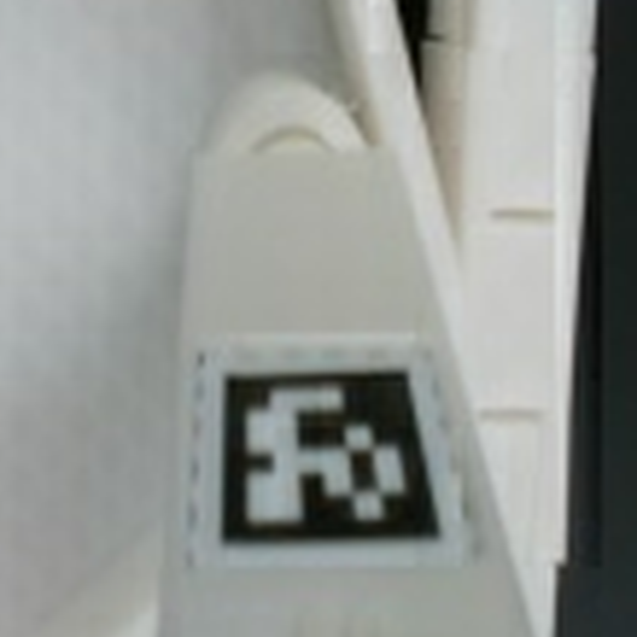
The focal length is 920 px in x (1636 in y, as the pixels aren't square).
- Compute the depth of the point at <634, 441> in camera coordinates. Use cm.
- 20.0 cm
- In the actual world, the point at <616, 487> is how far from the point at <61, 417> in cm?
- 11.7 cm
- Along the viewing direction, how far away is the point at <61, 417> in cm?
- 17.8 cm
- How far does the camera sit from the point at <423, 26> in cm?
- 18.2 cm
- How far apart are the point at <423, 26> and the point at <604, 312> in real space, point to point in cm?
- 5.2 cm
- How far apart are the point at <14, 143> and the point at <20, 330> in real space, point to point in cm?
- 2.0 cm
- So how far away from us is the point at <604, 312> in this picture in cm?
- 19.5 cm
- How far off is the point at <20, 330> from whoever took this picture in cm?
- 17.5 cm
